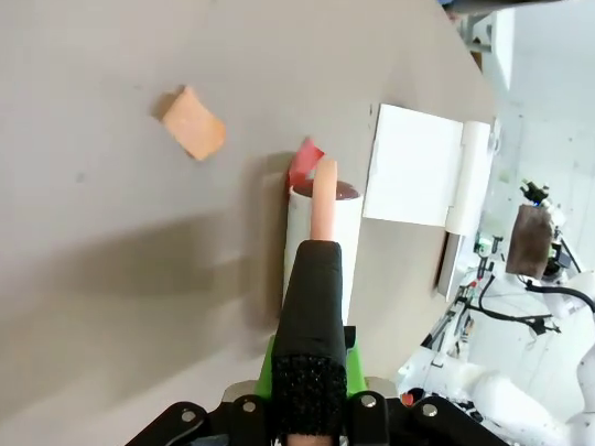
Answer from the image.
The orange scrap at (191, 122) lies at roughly 0.17 m from the camera.
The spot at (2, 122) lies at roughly 0.10 m from the camera.
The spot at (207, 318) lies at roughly 0.21 m from the camera.
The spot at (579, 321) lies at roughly 2.77 m from the camera.
